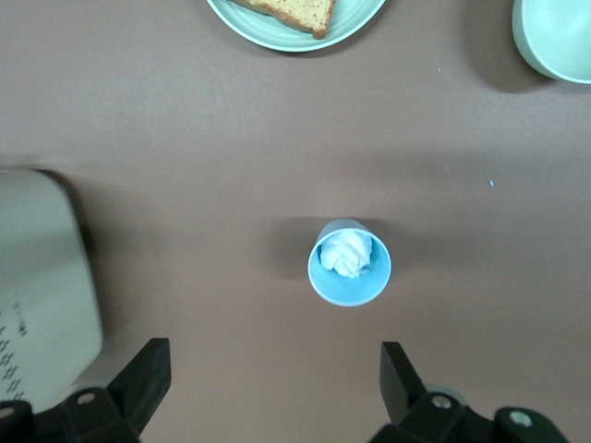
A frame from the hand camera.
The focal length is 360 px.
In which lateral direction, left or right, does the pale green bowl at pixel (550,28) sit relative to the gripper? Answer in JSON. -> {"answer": "right"}
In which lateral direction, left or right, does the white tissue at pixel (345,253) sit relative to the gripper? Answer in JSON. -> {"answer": "right"}
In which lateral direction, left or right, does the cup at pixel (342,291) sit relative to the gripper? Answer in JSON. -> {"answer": "right"}
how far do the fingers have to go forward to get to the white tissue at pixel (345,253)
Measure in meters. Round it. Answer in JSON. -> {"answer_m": 0.20}
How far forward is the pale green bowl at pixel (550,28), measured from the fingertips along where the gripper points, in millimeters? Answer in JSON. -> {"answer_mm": 196}
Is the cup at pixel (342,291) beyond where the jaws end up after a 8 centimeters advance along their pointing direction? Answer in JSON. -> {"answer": true}
